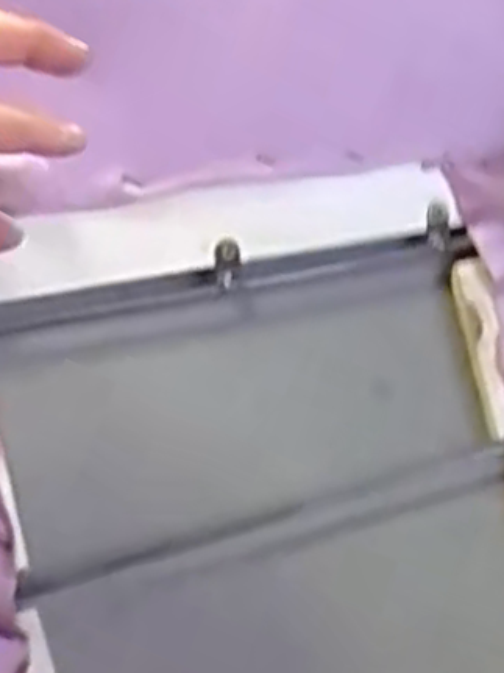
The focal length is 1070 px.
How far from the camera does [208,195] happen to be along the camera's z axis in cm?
49.8

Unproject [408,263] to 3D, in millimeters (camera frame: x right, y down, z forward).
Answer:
(83, -38, 558)

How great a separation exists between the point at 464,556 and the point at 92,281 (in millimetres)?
224

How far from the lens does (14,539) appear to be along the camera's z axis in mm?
466

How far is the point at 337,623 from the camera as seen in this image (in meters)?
0.49

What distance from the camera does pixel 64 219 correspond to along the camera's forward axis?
1.554ft

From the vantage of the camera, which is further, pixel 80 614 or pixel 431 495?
pixel 431 495

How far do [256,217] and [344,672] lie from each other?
0.21 m

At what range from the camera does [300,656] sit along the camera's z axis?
484 mm

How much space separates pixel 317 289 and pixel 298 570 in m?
0.14

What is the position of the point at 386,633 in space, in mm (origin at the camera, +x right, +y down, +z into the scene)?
(63, 139, 491)

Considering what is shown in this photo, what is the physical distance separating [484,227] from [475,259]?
0.75 inches

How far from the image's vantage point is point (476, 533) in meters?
0.53

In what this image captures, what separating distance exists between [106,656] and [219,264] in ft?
0.61

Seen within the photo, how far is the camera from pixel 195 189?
495 mm

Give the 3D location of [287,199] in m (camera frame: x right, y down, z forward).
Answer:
(0.018, -0.066, 0.516)

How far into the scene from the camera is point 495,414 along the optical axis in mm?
557

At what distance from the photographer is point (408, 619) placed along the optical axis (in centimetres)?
49.6

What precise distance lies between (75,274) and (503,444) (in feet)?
0.78
